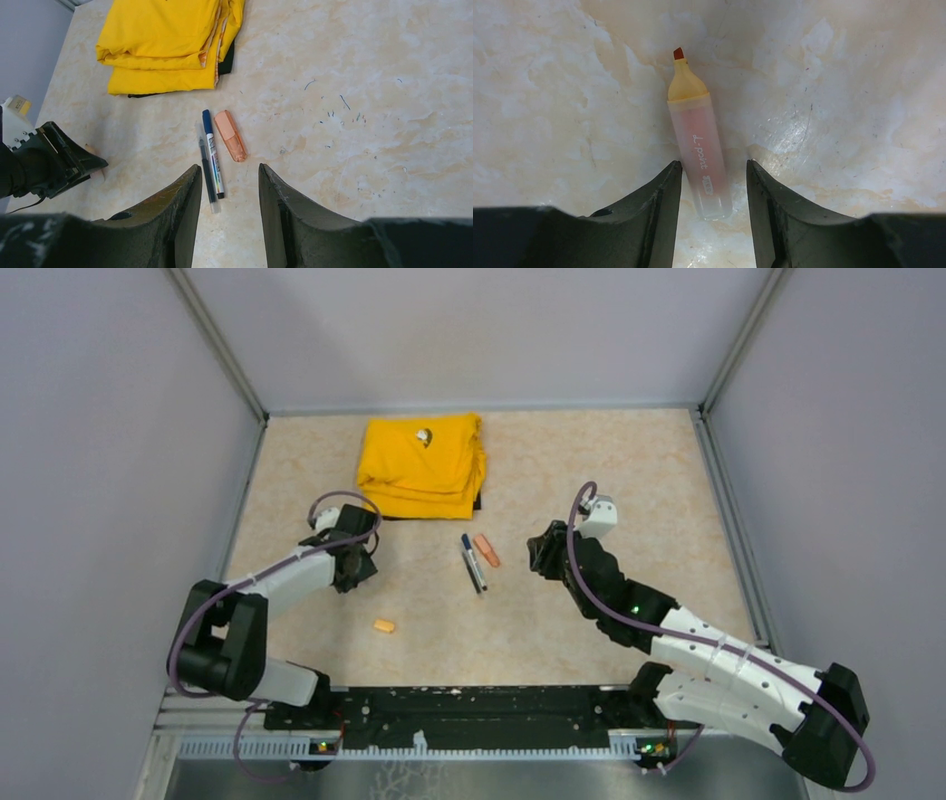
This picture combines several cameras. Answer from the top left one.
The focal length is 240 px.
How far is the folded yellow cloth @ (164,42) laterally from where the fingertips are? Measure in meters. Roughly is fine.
Maybe 0.12 meters left.
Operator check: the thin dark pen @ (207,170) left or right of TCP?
Pretty sure it's left.
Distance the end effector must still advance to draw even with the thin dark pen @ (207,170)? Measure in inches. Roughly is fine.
About 4 inches along the axis.
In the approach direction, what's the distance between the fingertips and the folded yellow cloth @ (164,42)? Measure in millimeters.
About 329 millimeters.
